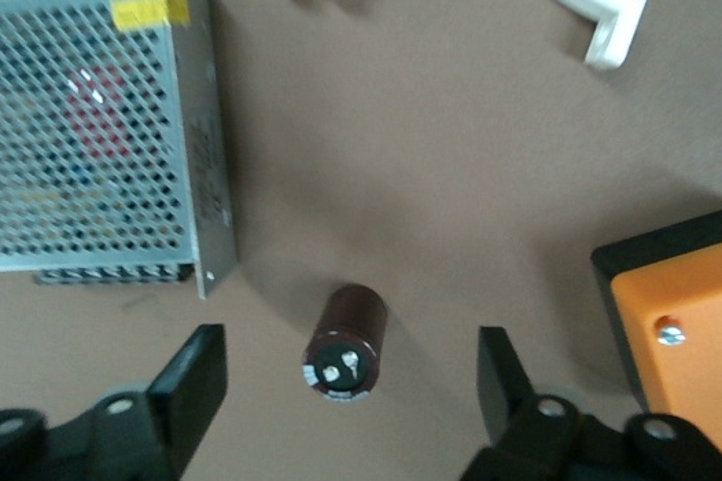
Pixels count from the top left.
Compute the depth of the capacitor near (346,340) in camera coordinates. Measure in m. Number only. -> 0.196
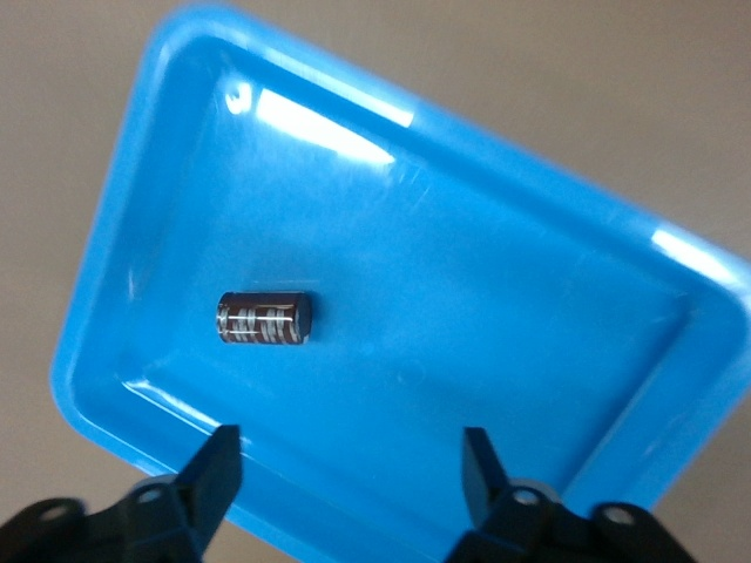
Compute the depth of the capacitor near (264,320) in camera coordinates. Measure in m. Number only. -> 0.238
